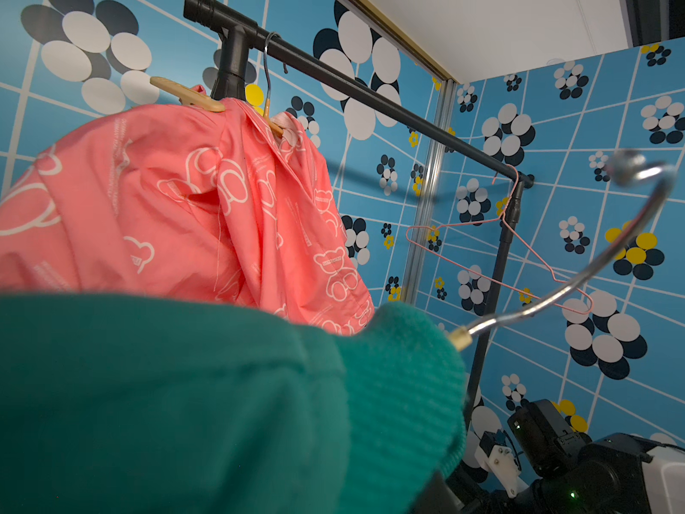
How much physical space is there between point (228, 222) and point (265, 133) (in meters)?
0.079

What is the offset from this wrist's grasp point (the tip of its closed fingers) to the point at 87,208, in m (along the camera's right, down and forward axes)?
(-0.144, -0.070, 0.071)

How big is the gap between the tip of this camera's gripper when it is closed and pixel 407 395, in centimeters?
3.0

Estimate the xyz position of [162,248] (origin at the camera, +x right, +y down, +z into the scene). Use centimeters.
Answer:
(-12.3, -0.6, 21.8)

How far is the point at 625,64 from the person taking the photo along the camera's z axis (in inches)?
18.12

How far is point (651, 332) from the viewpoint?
0.440 m

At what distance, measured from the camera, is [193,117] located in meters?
0.211

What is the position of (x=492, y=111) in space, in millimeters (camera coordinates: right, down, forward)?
(392, -356, 688)

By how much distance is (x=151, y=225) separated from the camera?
211 mm

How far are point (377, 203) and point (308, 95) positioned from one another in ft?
0.959

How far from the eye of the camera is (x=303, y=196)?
10.99 inches

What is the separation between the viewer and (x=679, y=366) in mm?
412

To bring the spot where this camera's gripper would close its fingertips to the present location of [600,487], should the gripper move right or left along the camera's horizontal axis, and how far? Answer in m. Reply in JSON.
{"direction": "right", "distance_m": 0.255}

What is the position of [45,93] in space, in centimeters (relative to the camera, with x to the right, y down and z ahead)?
(-35.5, -18.7, 39.2)

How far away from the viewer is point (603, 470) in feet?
0.910

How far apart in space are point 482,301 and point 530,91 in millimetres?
488

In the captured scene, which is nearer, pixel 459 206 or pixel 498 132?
pixel 498 132

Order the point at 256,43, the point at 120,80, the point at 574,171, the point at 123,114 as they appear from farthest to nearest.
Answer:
the point at 574,171 > the point at 120,80 > the point at 256,43 > the point at 123,114

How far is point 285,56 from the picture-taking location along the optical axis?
308 millimetres

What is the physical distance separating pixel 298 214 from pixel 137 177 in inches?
4.90

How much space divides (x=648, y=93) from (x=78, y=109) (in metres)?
0.895

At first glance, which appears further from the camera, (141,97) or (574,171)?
(574,171)

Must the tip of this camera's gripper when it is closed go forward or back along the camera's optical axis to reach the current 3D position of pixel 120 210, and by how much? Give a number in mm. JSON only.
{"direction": "forward", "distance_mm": 97}

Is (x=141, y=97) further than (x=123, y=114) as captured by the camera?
Yes

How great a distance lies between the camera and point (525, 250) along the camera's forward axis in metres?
0.613

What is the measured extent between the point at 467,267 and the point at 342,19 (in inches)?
24.24

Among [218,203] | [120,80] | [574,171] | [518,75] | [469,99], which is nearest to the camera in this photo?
[218,203]
